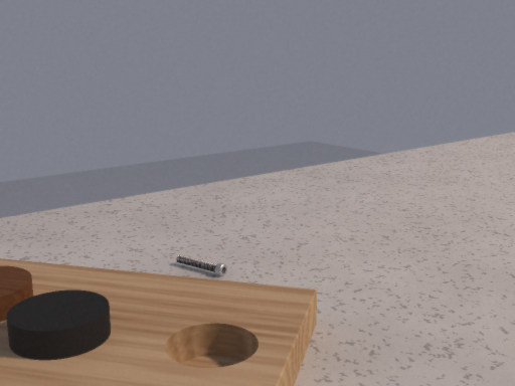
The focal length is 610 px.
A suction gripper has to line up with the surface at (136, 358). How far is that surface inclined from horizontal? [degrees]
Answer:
0°
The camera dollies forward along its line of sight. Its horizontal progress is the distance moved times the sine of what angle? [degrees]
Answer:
76°
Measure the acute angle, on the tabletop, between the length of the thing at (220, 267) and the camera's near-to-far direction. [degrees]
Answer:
55°
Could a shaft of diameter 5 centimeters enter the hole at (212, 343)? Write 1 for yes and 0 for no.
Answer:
0
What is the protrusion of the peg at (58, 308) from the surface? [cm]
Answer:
1 centimeter
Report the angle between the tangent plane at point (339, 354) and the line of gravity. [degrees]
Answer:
90°
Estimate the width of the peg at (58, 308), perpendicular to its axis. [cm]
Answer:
3 centimeters
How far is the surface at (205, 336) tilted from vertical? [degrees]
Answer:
0°
